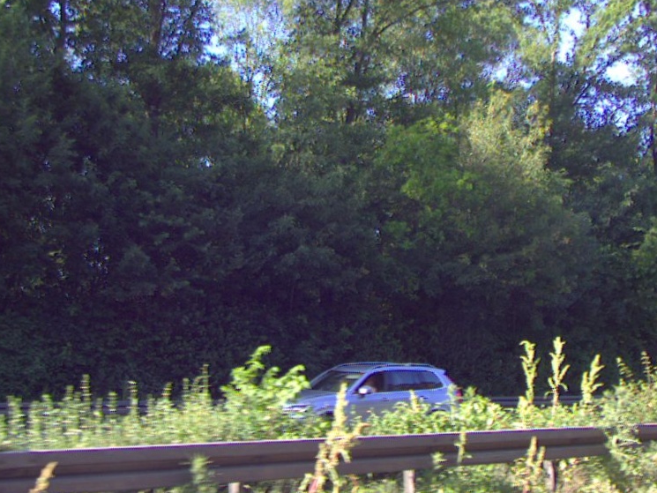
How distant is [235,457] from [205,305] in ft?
66.6

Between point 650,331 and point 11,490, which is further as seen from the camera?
point 650,331

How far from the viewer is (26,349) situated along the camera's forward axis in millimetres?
22643

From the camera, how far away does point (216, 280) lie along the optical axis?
2633 cm

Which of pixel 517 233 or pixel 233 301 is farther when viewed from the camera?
pixel 517 233

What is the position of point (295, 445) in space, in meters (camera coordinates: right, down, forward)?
(-0.26, 1.53, 6.88)

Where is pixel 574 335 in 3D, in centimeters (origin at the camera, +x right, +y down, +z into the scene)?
(1050, 379, 3957)

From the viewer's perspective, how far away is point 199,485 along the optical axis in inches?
246

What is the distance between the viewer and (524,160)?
1274 inches

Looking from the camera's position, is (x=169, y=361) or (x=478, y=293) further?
(x=478, y=293)

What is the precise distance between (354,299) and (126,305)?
323 inches

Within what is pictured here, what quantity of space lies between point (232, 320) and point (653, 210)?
76.1 feet

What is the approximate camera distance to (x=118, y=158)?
86.3 ft

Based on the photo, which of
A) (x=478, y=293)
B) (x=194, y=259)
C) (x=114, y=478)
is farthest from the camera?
(x=478, y=293)

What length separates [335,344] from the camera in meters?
29.9

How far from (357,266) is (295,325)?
3.01 metres

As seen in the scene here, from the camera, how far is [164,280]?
2413 centimetres

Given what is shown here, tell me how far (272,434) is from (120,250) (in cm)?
1697

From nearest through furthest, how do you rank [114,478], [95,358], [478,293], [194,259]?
1. [114,478]
2. [95,358]
3. [194,259]
4. [478,293]

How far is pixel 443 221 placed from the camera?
31278 mm

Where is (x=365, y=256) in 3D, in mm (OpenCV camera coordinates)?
(1152, 337, 29925)

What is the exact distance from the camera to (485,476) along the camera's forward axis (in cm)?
889

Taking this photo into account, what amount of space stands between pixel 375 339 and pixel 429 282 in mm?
2651
